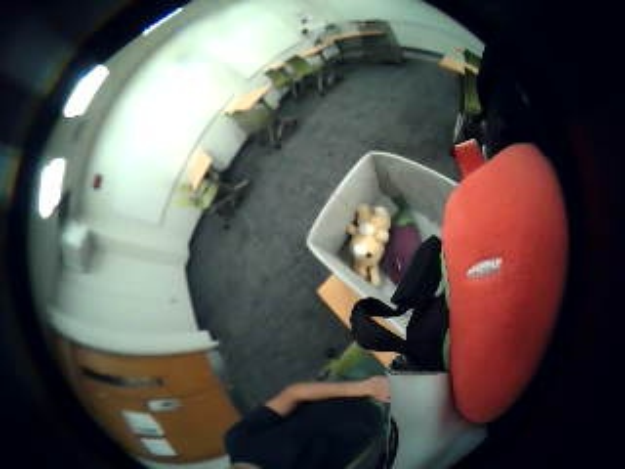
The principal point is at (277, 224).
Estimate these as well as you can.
the surface at (379,104) depth = 4.3 feet
real distance the surface at (387,122) to the surface at (379,104) = 1.3 feet
the surface at (387,122) distance to camera = 4.0 feet
range to the surface at (383,225) = 1.0 feet
